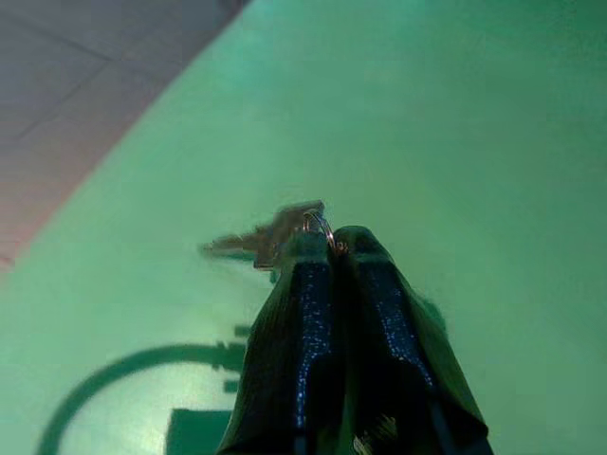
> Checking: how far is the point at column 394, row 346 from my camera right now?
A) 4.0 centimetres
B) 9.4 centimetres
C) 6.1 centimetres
C
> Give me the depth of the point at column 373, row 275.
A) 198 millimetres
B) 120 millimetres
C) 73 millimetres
C
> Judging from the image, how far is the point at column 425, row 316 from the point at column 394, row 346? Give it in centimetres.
1.1 centimetres.
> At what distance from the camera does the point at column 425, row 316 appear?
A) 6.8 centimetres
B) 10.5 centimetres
A
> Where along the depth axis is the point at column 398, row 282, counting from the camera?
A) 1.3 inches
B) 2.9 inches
B
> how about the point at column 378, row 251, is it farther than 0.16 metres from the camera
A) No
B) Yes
A
